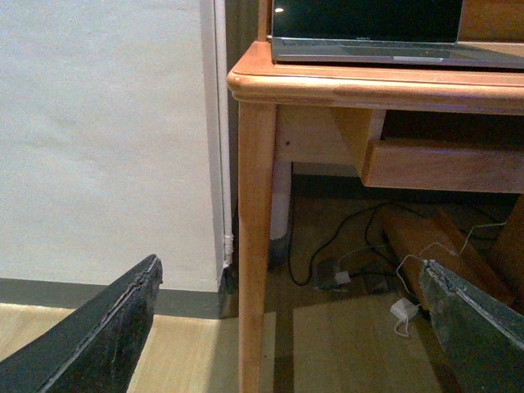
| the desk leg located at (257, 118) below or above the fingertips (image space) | above |
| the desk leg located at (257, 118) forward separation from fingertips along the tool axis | 26 centimeters |
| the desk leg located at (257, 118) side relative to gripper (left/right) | left |
